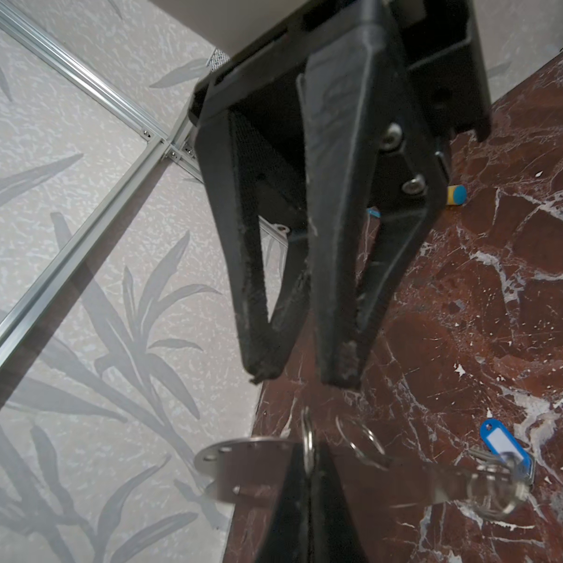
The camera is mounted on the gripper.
The z-distance from the camera to the blue-tagged key is 27.9 cm.
The horizontal offset in the image from the tool tip to the blue-tagged key is 16.5 cm right.
